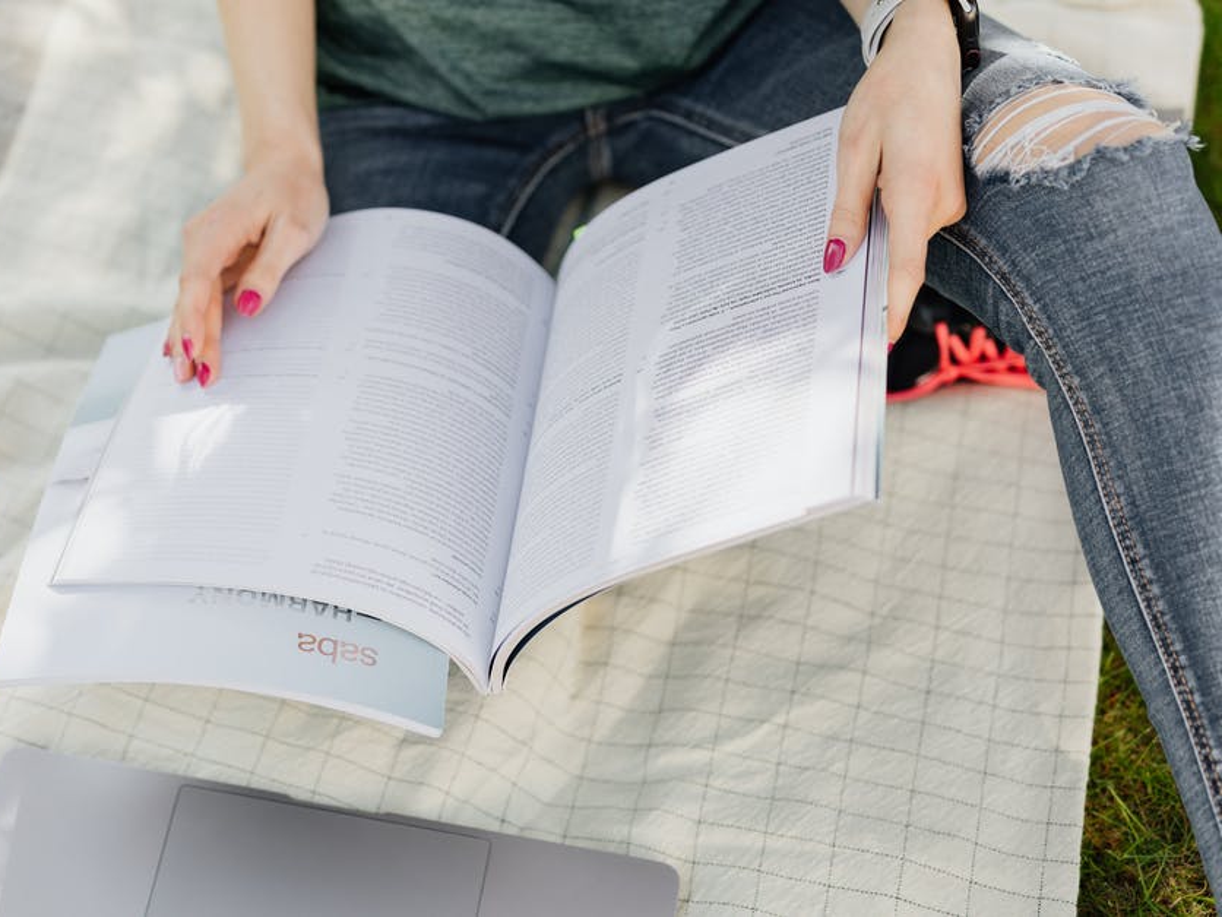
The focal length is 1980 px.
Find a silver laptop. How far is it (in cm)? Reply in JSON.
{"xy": [259, 854], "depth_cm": 85.7}
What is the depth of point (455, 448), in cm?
86.3
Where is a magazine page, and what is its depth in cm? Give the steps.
Location: (702, 375)
Edges: (506, 654), (838, 111)
Apparent span = √((838 - 506)² + (654 - 111)²) = 636 px
Actual span ≈ 26.0 cm
Depth = focal length · actual span / apparent span = 1980 · 26.0 / 636 = 80.9 cm
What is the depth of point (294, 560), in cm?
82.3
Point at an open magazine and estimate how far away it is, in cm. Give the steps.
Location: (513, 413)
Edges: (72, 533), (879, 307)
Apparent span = √((879 - 72)² + (533 - 307)²) = 838 px
Actual span ≈ 35.8 cm
Depth = focal length · actual span / apparent span = 1980 · 35.8 / 838 = 84.6 cm
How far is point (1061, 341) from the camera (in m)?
0.816
